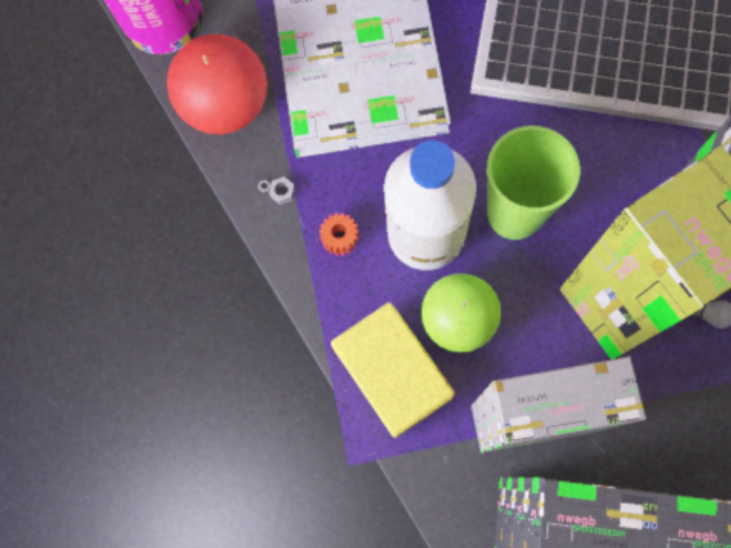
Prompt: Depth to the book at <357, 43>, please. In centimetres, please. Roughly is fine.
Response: Around 73 centimeters

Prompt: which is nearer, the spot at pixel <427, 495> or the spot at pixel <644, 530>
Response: The spot at pixel <644, 530>

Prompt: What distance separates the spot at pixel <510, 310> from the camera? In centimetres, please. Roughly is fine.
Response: Around 69 centimeters

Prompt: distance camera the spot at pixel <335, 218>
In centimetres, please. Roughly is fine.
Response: Around 69 centimeters

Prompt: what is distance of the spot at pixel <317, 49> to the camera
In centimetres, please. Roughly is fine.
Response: Around 73 centimeters

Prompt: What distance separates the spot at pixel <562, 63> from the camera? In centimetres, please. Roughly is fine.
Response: Around 72 centimeters

